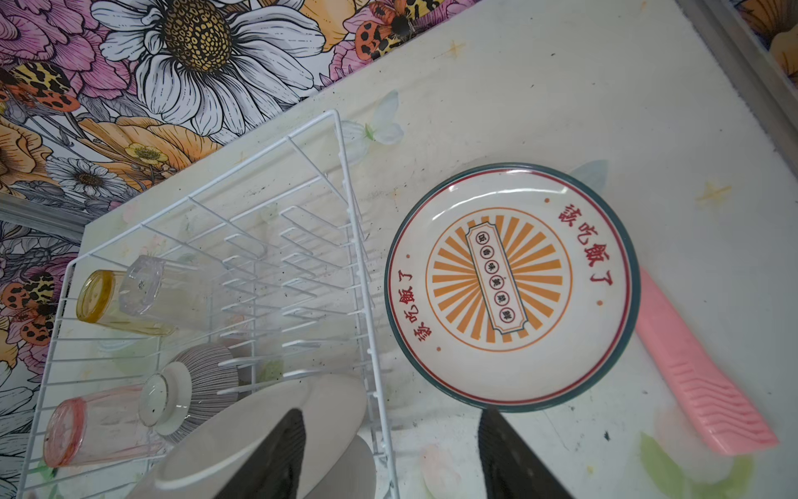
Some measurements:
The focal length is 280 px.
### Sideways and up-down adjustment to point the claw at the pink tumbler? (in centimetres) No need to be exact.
Pointing the fingers straight at the pink tumbler calls for a shift of 32 cm left and 20 cm down.

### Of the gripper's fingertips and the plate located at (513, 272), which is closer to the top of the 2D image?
The plate located at (513, 272) is closer to the top edge than the gripper's fingertips.

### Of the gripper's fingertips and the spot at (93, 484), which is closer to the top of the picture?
The gripper's fingertips are closer to the top edge than the spot at (93, 484).

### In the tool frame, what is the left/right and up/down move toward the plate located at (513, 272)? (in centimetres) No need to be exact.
To line the gripper up with the plate located at (513, 272) in its own frame, it should move 11 cm right and 3 cm down.

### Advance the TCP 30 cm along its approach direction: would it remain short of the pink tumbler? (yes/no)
no

